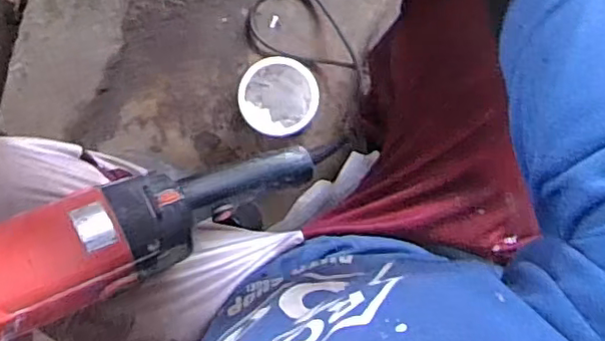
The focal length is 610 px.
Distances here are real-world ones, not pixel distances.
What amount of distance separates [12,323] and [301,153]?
0.276 m

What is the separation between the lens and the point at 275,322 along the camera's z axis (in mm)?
365

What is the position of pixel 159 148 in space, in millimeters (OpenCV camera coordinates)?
(-210, -32, 894)

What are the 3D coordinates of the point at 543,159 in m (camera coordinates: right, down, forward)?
(0.097, -0.004, 0.245)

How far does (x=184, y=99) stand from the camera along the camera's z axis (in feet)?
2.929

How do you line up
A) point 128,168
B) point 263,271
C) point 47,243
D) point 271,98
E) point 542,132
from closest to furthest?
point 542,132 < point 47,243 < point 263,271 < point 128,168 < point 271,98

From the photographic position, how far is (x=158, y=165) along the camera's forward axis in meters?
0.851

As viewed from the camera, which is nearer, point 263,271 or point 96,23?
point 263,271

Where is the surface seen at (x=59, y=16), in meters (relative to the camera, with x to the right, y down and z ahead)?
(-0.354, -0.224, 0.885)

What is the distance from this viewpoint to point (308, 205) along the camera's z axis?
0.690 metres

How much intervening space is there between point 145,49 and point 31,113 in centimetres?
19.6

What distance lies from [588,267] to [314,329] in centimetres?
14.0

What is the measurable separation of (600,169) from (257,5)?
72.4cm

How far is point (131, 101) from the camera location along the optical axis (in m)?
0.895

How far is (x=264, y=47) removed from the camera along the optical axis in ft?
2.907

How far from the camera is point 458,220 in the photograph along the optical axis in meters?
0.514

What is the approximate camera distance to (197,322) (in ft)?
1.723

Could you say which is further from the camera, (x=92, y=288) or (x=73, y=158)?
(x=73, y=158)

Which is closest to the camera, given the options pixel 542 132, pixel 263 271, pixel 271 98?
pixel 542 132

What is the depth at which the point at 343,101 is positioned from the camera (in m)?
0.890

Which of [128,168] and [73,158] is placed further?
[128,168]

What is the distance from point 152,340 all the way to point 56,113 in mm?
502

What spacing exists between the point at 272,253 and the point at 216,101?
406 millimetres
